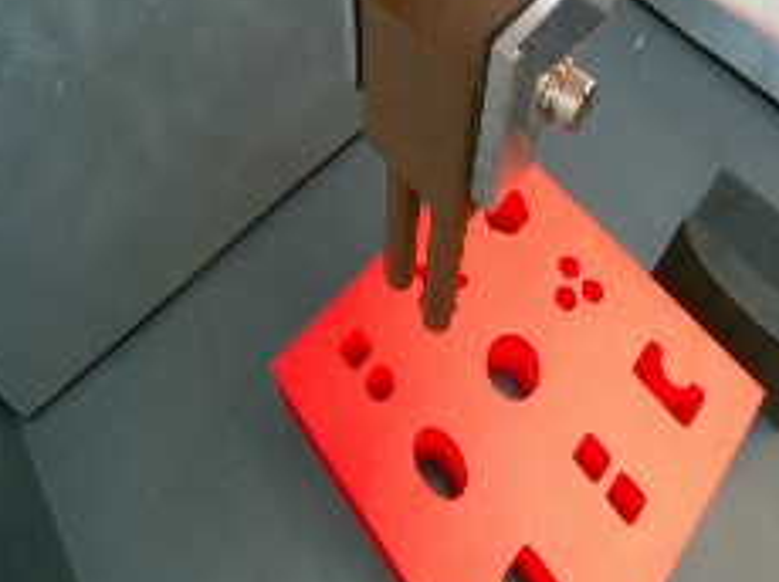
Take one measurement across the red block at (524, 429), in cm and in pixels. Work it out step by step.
Real size ~ 22.7 cm
Endpoints: (391, 560), (662, 295)
Apparent size = sqrt((662 - 391)**2 + (560 - 295)**2) = 379 px
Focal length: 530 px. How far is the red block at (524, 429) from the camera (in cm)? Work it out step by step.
Distance = focal length * real size / apparent size = 530 * 22.7 / 379 = 31.7 cm
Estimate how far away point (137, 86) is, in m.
0.391
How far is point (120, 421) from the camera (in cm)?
37.7
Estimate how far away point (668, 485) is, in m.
0.314
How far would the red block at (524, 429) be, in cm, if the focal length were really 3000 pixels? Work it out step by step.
Distance = focal length * real size / apparent size = 3000 * 22.7 / 379 = 179.7 cm
